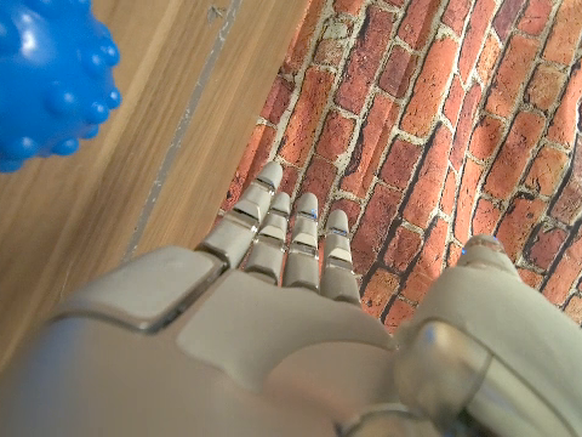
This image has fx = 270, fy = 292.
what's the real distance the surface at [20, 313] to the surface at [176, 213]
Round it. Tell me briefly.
Around 7 inches, point to point.
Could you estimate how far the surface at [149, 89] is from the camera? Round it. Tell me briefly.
8 inches, roughly.
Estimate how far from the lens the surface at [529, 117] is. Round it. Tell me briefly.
I'd estimate 21 inches.
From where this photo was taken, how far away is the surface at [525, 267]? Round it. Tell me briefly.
About 21 inches from the camera.
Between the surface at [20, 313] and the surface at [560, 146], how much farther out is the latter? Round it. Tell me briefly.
The surface at [560, 146] sits 13 inches further back.
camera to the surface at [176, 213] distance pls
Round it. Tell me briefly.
Close to 13 inches.
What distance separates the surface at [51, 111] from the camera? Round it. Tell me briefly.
The camera is 3 inches from the surface at [51, 111].
